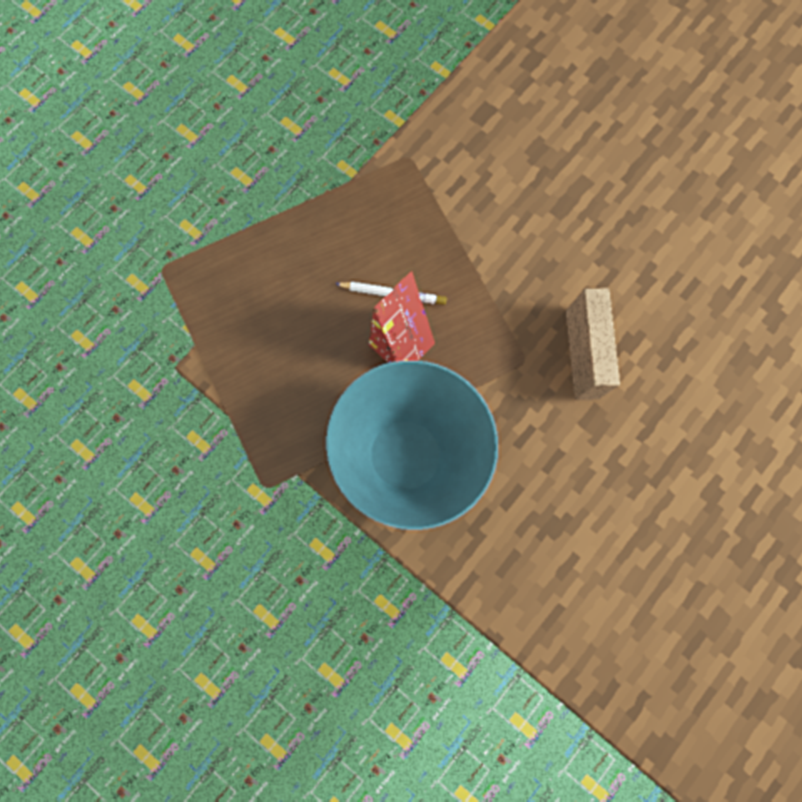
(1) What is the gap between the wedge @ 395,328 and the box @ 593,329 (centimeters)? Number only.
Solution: 14.7
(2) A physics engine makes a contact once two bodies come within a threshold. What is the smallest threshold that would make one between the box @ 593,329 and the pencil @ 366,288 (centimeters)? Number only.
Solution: 13.3
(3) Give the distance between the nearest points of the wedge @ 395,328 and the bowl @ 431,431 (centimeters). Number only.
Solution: 3.1
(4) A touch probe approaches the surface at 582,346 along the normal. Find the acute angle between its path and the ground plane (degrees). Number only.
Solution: 1
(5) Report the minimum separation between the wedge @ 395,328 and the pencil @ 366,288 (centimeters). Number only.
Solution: 1.5
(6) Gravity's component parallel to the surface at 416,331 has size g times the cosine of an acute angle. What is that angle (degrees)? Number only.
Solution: 23
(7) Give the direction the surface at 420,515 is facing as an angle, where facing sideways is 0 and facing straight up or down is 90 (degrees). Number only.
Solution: 30
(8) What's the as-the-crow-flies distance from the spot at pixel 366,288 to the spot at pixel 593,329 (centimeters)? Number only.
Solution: 24.2
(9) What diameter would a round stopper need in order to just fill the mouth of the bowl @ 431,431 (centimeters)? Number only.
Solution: 15.9
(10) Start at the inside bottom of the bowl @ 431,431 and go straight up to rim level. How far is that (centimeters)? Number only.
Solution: 7.3
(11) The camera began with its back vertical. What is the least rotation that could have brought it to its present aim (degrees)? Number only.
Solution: 76
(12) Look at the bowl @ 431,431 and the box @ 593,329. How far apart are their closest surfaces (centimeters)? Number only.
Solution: 11.3
